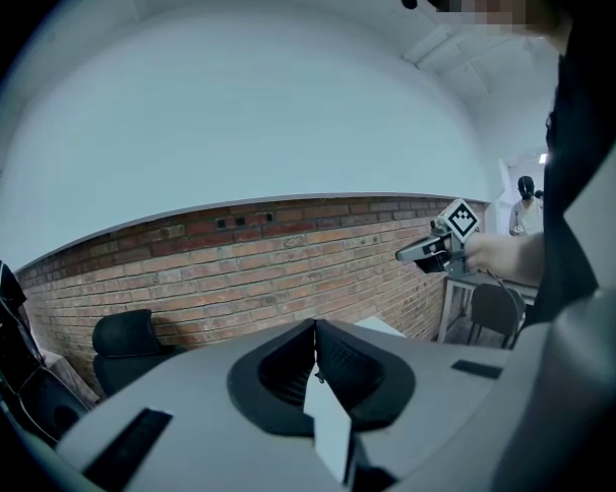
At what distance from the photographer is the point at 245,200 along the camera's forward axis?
47.7cm

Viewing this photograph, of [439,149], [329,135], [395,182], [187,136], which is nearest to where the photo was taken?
[187,136]

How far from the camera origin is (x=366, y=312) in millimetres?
826

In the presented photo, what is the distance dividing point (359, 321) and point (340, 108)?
3.584ft

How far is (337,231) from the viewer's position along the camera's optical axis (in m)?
0.728

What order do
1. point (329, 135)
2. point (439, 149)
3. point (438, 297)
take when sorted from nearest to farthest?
point (329, 135)
point (439, 149)
point (438, 297)

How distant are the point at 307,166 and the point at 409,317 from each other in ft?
4.020

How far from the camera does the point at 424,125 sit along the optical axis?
732mm

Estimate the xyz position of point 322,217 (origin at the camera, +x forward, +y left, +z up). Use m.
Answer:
(0.699, -0.068, 0.135)

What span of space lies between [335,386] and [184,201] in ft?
1.850

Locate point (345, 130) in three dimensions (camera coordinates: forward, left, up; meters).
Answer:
(0.547, -0.155, 0.487)

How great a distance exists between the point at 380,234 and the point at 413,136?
0.636 meters

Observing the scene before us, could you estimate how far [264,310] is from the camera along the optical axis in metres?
0.641

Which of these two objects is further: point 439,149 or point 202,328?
point 439,149

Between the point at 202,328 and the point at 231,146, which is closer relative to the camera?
the point at 231,146

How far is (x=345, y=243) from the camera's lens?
2.449 ft

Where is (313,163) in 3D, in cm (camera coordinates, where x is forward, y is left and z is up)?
(51.7, -2.0, 30.2)

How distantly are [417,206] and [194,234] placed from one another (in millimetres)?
1286

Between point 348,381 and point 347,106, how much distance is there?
871 millimetres

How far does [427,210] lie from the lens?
95.7 cm

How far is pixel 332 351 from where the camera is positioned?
0.271ft

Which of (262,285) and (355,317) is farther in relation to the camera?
(355,317)

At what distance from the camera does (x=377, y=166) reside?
24.00 inches
